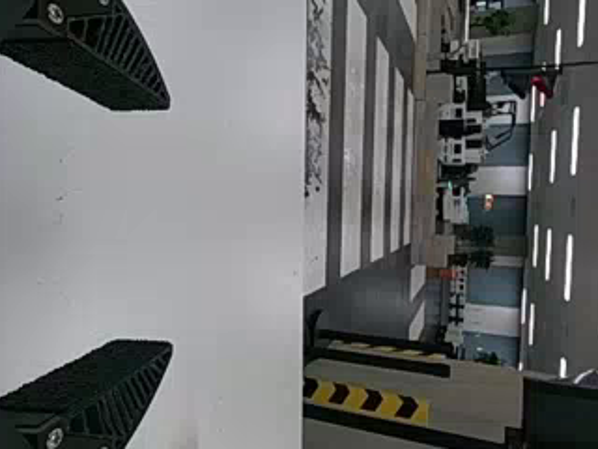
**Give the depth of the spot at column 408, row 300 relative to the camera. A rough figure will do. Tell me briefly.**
Looks like 6.3 m.

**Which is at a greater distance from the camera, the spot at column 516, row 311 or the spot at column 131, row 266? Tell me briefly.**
Farther: the spot at column 516, row 311

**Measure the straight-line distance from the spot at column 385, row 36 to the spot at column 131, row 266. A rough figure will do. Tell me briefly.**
About 4.5 m.

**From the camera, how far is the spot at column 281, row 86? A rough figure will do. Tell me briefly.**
Around 0.5 m.

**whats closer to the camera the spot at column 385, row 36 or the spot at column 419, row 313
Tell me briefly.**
Looks like the spot at column 385, row 36.

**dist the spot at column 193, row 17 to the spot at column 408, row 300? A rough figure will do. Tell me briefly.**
Around 6.4 m, point to point.

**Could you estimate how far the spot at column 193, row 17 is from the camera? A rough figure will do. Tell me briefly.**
About 0.4 m from the camera.

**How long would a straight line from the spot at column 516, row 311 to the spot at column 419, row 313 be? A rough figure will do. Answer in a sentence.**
It's about 7.3 m.

